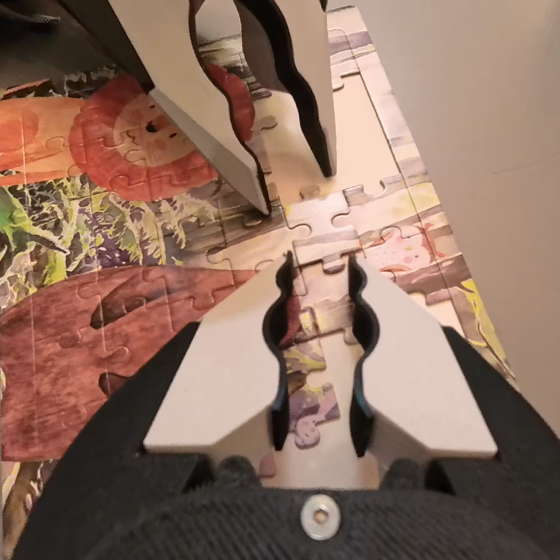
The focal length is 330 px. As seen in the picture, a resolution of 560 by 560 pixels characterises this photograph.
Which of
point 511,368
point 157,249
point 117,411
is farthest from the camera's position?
point 157,249

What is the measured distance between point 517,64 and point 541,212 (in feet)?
0.30

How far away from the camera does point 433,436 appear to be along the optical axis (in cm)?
6.1

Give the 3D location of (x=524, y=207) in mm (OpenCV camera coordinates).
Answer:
(120, -36, 150)

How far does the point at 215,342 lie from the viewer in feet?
0.29

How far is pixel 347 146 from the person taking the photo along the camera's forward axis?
0.572 feet

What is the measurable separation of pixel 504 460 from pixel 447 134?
0.538ft

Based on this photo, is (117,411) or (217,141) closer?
(117,411)

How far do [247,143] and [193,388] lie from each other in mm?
144

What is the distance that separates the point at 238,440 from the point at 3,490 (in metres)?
0.14

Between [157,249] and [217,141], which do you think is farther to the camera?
[157,249]

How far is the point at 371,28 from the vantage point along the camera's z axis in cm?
19.4

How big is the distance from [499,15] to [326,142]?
145mm

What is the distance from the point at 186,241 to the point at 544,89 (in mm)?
208

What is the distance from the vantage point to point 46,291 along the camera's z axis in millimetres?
174

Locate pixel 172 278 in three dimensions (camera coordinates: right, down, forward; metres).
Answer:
(-0.050, 0.000, 0.167)

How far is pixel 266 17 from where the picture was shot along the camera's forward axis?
13.7cm

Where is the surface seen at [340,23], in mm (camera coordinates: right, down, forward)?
(37, -153, 198)

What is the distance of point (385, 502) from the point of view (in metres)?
0.05

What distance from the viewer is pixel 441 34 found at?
7.35 inches

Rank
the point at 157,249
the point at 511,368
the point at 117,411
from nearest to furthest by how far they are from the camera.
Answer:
the point at 117,411 → the point at 511,368 → the point at 157,249

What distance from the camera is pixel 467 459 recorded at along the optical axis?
57 millimetres
